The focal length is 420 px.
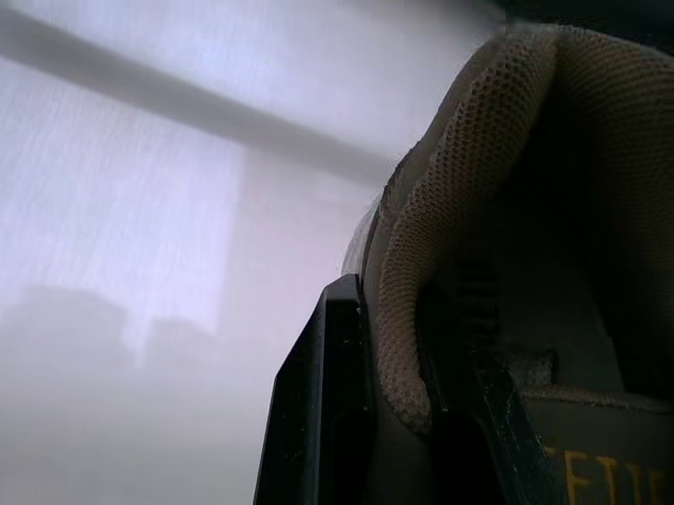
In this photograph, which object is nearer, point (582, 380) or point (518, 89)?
point (518, 89)

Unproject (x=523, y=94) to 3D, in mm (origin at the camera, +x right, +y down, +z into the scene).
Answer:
(28, -24, 62)

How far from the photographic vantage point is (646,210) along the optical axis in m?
0.075

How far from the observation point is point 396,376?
64 millimetres

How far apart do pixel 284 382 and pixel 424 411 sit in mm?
21

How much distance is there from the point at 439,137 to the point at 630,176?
36 mm

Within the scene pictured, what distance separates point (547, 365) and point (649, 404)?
2.2cm

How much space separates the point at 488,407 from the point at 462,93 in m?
0.048

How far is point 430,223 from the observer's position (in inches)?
2.73

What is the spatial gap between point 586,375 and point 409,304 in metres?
0.058

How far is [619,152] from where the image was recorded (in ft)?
0.229

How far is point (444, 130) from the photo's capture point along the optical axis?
65mm

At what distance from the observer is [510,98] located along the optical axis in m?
0.061

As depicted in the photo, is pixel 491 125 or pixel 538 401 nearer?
pixel 491 125

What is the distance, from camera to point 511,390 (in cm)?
6.3

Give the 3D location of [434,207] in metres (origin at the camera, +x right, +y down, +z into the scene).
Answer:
(0.016, -0.008, 0.068)

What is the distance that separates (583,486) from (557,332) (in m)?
0.034

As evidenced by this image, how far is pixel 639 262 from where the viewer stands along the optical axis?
86mm

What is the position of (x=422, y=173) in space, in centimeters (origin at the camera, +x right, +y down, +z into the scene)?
(1.3, -1.3, 6.7)

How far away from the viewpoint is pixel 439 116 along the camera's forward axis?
2.65 inches
